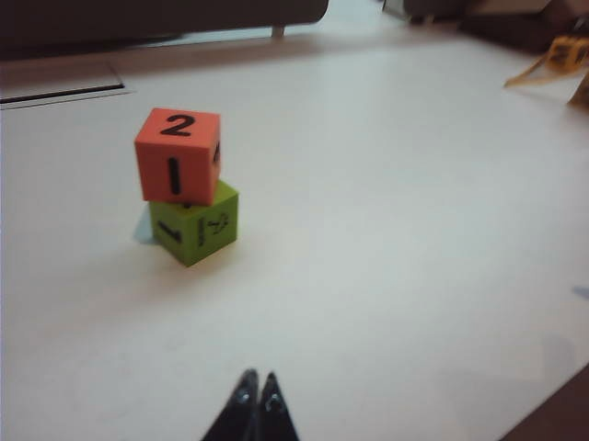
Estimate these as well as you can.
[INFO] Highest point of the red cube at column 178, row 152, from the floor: 102 mm
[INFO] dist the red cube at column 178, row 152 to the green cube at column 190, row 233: 64 mm
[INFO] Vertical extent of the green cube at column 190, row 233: 50 mm
